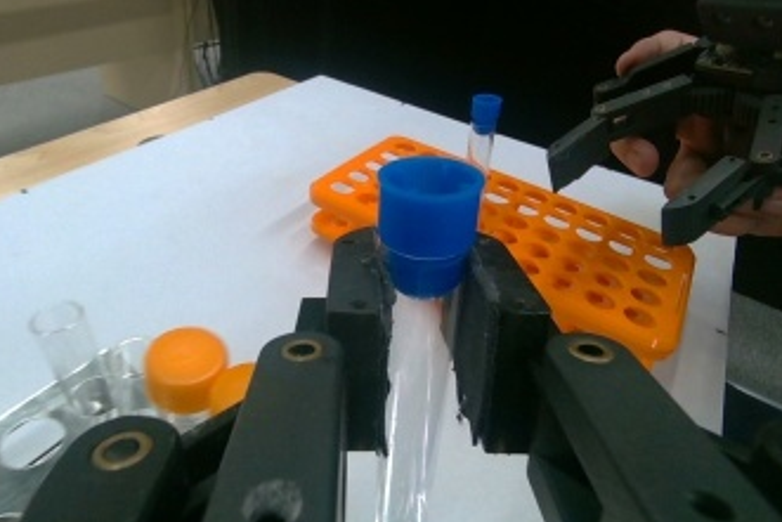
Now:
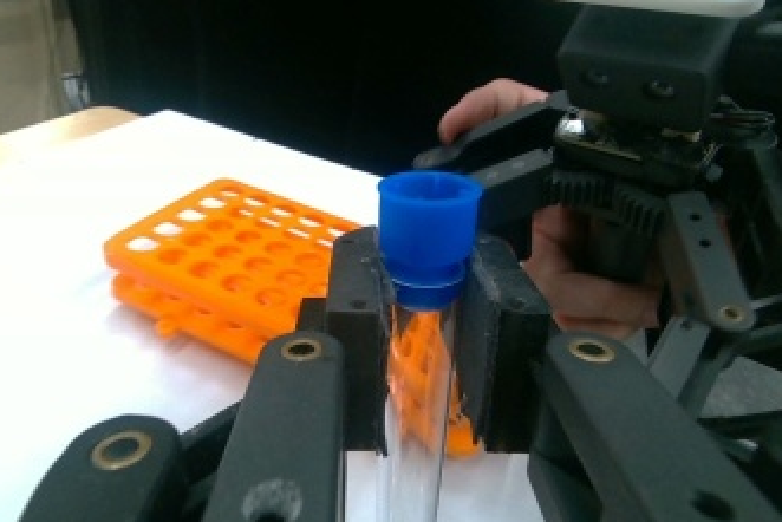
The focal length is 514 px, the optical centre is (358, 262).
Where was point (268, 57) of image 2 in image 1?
[390, 25]
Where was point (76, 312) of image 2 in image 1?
[282, 244]
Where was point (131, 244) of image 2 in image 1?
[332, 187]
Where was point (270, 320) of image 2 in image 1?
hidden
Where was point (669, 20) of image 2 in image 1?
out of view
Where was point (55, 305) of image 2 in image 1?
[265, 237]
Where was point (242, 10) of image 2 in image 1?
out of view
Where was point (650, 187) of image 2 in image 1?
moved
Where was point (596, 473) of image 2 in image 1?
on the gripper
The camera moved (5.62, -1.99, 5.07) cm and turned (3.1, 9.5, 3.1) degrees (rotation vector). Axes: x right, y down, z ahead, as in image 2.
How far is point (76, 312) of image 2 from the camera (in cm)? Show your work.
Match in image 1: (282, 244)
Lens distortion: small
With the camera's turn undone = (282, 244) rotated by (-3.1, -9.5, -3.1) degrees = (192, 278)
Disparity in x = 192 - 76 = 116 px
Pixels from centre = 192 - 358 = -166 px
Depth = (focal length * move right - pixels from centre * move ahead) / disparity = (514 * 5.62 - (-166) * 5.07) / 116 = (2888.68 - (-841.62)) / 116 = 3730.3 / 116 = 32.2 cm
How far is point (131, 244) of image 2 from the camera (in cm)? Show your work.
Match in image 1: (332, 187)
Lens distortion: small
With the camera's turn undone = (332, 187) rotated by (-3.1, -9.5, -3.1) degrees = (242, 218)
Disparity in x = 242 - 131 = 111 px
Pixels from centre = 242 - 358 = -116 px
Depth = (focal length * move right - pixels from centre * move ahead) / disparity = (514 * 5.62 - (-116) * 5.07) / 111 = (2888.68 - (-588.12)) / 111 = 3476.8 / 111 = 31.3 cm
